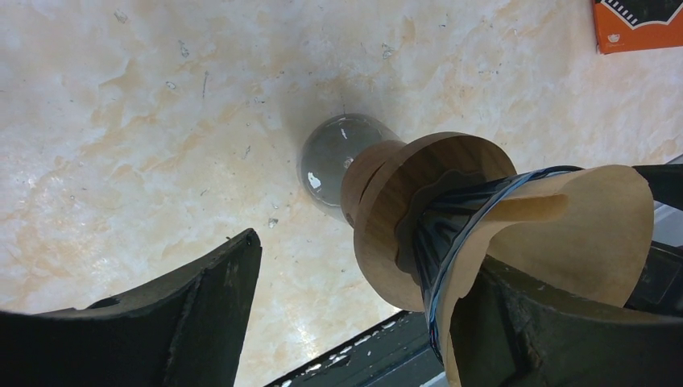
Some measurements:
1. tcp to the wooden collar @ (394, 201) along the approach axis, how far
0.020 metres
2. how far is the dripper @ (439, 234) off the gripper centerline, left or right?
0.037 metres right
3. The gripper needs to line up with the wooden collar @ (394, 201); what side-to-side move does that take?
0.022 metres right
